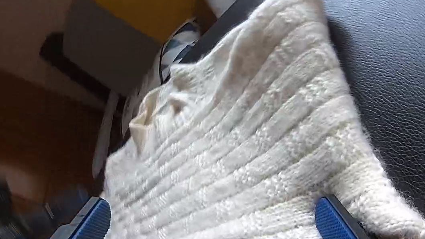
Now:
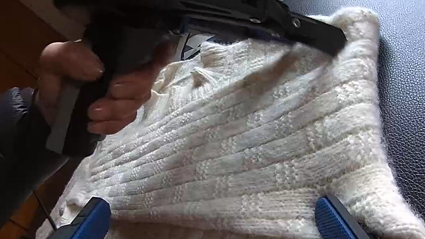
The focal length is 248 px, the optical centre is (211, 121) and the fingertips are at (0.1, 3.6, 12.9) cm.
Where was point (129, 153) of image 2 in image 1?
[134, 193]
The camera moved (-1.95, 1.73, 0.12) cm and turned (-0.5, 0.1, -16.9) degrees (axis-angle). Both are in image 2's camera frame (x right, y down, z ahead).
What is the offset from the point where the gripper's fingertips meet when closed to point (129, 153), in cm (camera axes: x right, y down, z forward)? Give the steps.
Match in image 1: (134, 193)
Lens distortion: too large to triangulate
Estimated depth ≈ 30.6 cm
Right of the camera ≈ -10.6 cm
Down from the camera ≈ 4.1 cm
From the fingertips = (right, down, depth) − fingertips = (-10.6, 4.1, 30.6) − (0.1, 3.6, 12.9) = (-10.7, 0.5, 17.7) cm
Would closing now pinch that exact spot? no
